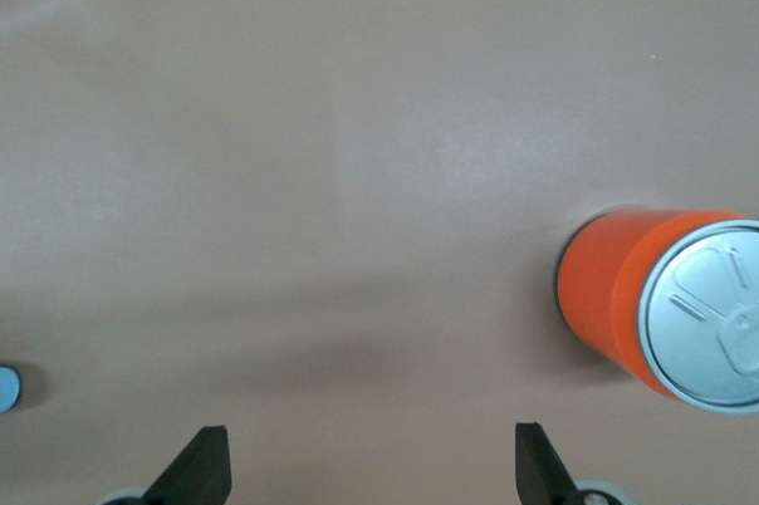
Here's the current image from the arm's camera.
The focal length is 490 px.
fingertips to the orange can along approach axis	24 cm
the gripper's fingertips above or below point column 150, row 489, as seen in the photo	above
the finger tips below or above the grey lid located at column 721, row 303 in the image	below
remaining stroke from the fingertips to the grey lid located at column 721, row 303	24 cm
